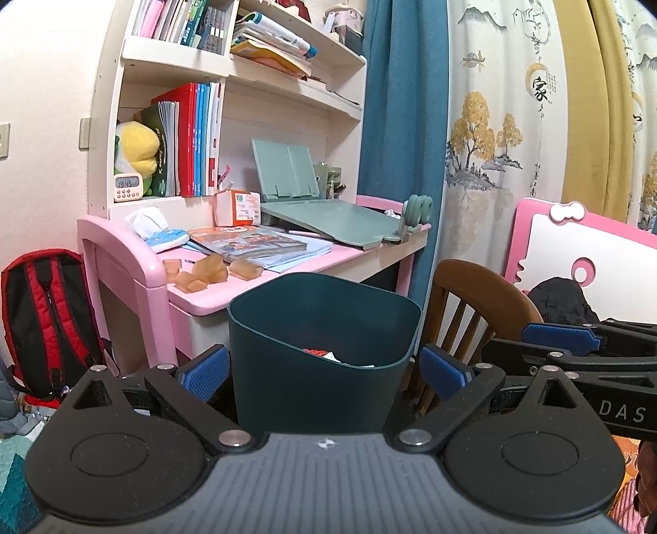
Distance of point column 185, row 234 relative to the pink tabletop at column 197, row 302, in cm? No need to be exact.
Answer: Around 29 cm.
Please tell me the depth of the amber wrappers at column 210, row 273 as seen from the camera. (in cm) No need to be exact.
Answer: Around 42 cm.
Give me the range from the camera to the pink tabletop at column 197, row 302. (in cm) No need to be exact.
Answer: Around 36 cm.
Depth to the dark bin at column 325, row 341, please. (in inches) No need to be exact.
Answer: Around 21 in.
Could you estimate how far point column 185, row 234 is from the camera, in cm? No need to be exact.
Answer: Around 59 cm.
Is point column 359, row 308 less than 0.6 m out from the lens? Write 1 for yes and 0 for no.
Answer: 1
